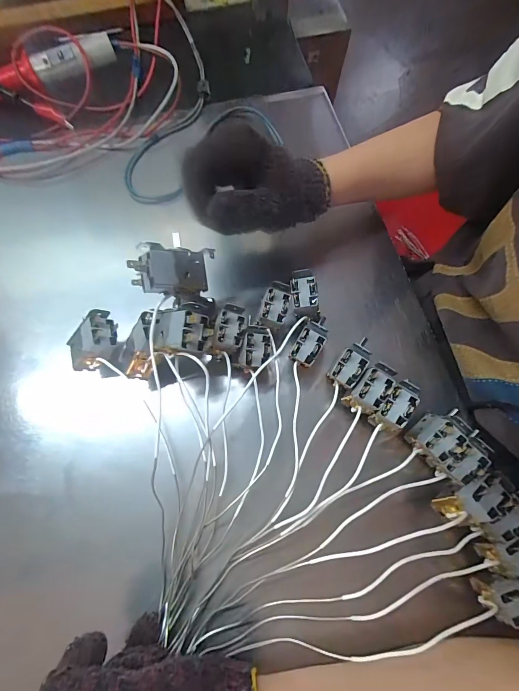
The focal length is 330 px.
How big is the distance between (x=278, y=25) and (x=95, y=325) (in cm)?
56.8

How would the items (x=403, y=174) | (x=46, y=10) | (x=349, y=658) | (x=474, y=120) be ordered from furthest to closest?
1. (x=46, y=10)
2. (x=403, y=174)
3. (x=474, y=120)
4. (x=349, y=658)

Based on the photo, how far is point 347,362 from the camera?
28.8 centimetres

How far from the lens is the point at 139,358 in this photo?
0.287m

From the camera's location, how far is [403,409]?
0.270m

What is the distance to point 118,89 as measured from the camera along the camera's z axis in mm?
460

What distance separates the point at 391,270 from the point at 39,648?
279.1 centimetres

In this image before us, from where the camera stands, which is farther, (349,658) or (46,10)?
(46,10)

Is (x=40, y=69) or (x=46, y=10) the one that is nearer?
(x=40, y=69)

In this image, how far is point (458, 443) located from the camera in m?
0.269

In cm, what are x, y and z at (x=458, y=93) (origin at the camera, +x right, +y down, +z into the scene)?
(20.1, -25.6, 33.4)

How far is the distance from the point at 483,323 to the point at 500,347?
27mm

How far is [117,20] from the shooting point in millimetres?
491

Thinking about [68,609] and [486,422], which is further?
[68,609]

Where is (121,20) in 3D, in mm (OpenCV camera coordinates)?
(-205, -483, 490)

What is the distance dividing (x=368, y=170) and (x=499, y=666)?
0.425 metres

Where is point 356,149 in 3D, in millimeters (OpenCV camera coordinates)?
(97, -196, 329)

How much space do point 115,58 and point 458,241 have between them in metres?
0.506

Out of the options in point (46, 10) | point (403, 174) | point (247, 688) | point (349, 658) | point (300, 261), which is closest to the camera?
point (247, 688)

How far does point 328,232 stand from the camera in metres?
0.408

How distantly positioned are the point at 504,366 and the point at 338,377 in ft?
0.514

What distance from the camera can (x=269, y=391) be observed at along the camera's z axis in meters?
0.335

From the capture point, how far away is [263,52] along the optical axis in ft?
1.785
